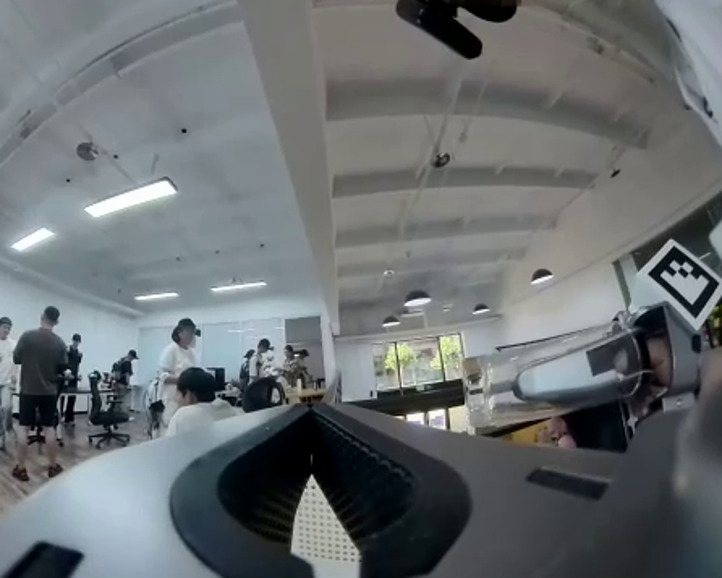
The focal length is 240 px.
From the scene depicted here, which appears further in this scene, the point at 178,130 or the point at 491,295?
the point at 491,295

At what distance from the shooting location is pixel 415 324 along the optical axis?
18.676 feet

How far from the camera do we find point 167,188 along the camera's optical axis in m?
1.69

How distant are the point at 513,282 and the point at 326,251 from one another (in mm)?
6008

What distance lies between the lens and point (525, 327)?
5820 mm

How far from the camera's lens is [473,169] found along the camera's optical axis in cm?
366.9

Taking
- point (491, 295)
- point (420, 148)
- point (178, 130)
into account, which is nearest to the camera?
point (178, 130)

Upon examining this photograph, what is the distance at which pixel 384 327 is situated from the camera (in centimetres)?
552.9

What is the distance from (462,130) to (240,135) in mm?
2613

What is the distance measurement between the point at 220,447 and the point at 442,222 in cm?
530.1

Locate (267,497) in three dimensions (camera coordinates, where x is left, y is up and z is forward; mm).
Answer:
(29, -75, 66)

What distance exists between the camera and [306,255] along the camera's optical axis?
513.0cm

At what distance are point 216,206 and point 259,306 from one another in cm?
249.6

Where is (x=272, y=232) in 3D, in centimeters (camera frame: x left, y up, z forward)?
(155.3, 102.9, 409.3)

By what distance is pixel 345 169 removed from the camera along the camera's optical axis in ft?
10.62

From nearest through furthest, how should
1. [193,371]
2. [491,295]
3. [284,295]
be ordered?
[193,371]
[284,295]
[491,295]

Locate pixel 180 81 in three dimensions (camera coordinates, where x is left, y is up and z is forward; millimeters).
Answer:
(1511, 1911, 1392)

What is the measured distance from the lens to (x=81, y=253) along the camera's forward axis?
112.34 inches

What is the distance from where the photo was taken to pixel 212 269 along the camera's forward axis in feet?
15.43

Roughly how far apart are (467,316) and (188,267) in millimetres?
6604

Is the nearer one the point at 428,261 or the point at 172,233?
the point at 172,233

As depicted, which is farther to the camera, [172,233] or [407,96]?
[172,233]

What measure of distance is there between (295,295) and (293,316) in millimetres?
498
